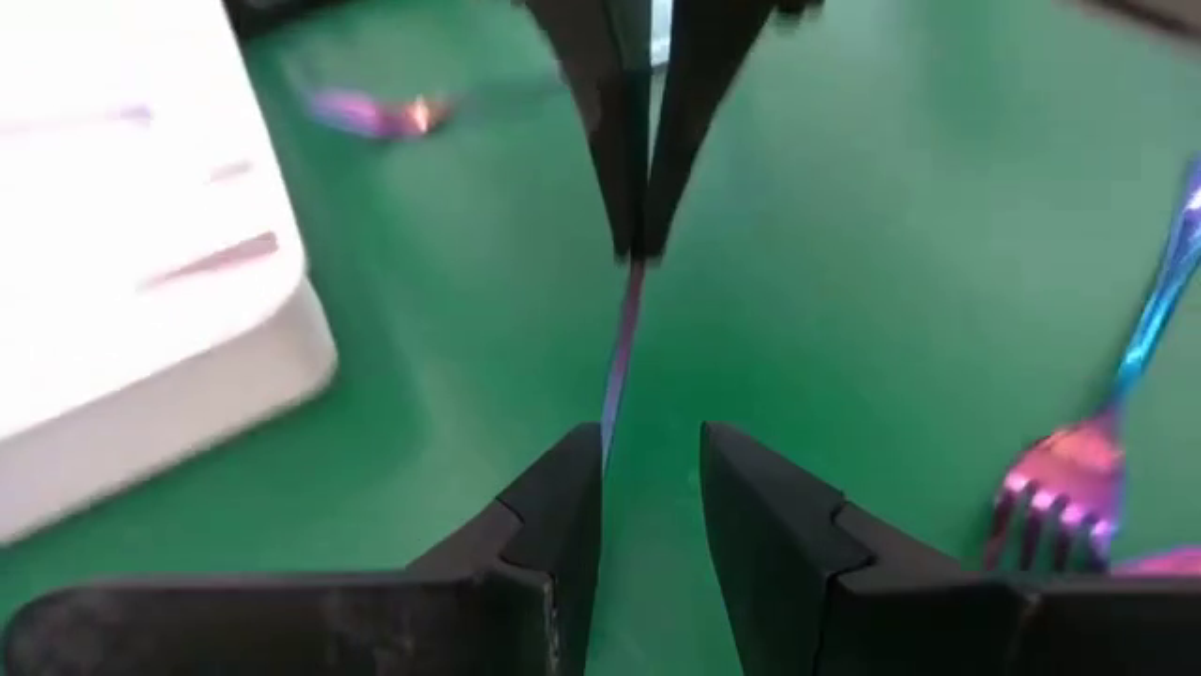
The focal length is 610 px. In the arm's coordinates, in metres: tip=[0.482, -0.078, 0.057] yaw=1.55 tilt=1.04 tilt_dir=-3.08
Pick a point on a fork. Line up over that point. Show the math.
Fork: at (1064, 477)
Going straight down, the gripper lands at: (680, 561)
Offset right in the picture ≈ 0.094 m
Offset up in the picture ≈ 0.012 m
Picture right, in the arm's axes = (cos(yaw), sin(yaw)) = (cos(1.55), sin(1.55)) = (0.021, 1.000)
Picture up, in the arm's axes = (-sin(yaw), cos(yaw)) = (-1.000, 0.021)
Move = offset right · picture right + offset up · picture up = 0.094 · (0.021, 1.000) + 0.012 · (-1.000, 0.021) = (-0.010, 0.094) m
Target = tip + move = (0.482, -0.078) + (-0.010, 0.094) = (0.472, 0.016) m
Distance to move = √((-0.010)² + 0.094²) = 0.095 m
Already lined up (within 0.02 m)? 0.095 ≥ 0.02, so no
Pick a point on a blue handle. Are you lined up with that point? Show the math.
Blue handle: at (1145, 337)
Going straight down, the gripper lands at: (680, 561)
Offset right in the picture ≈ 0.135 m
Offset up in the picture ≈ 0.054 m
Picture right, in the arm's axes = (cos(yaw), sin(yaw)) = (cos(1.55), sin(1.55)) = (0.021, 1.000)
Picture up, in the arm's axes = (-sin(yaw), cos(yaw)) = (-1.000, 0.021)
Move = offset right · picture right + offset up · picture up = 0.135 · (0.021, 1.000) + 0.054 · (-1.000, 0.021) = (-0.051, 0.136) m
Target = tip + move = (0.482, -0.078) + (-0.051, 0.136) = (0.431, 0.058) m
Distance to move = √((-0.051)² + 0.136²) = 0.145 m
Lined up (within 0.02 m)? 0.145 ≥ 0.02, so no
